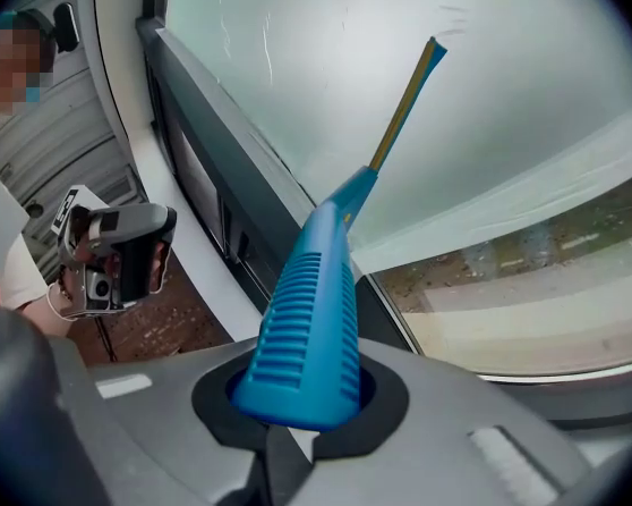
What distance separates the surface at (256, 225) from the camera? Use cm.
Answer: 26
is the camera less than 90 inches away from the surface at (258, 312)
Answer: yes
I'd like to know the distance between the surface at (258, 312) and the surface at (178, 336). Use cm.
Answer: 140
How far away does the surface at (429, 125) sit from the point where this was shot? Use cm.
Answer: 12
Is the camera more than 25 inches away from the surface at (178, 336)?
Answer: yes
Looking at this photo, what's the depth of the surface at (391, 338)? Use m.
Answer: 0.32
